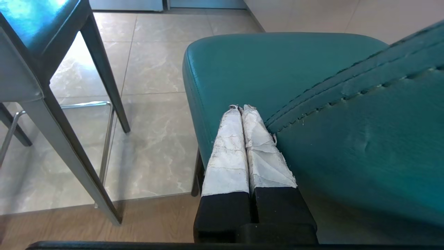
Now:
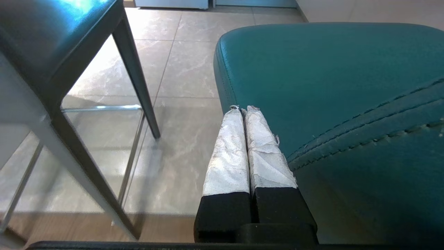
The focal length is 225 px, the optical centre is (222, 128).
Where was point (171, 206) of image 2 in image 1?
[149, 190]
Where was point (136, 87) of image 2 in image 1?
[104, 81]
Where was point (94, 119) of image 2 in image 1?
hidden
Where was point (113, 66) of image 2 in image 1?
[71, 69]
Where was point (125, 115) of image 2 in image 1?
[90, 114]
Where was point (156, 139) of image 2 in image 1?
[127, 133]
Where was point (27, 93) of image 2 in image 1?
[24, 68]
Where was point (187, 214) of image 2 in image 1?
[165, 195]
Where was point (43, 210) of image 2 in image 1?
[15, 212]
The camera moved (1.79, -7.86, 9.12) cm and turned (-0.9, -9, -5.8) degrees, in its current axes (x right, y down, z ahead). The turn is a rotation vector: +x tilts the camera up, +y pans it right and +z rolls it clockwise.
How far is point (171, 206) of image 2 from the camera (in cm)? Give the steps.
In image 1: (149, 190)
Lens distortion: small
Corrected for the turn = (149, 190) rotated by (0.9, 9, 5.8) degrees = (181, 178)
Parallax in y = 178 - 206 = -28 px
Pixels from centre = 178 - 128 = 50 px
Depth = (focal length * move down - pixels from centre * move ahead) / parallax = (225 * (-7.86) - 50 * 9.12) / (-28) = (-1768.5 - 456) / (-28) = -2224.5 / (-28) = 79.4 cm
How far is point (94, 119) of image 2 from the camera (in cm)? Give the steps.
In image 1: hidden, so can't triangulate
Depth by eye ~ 105.5 cm
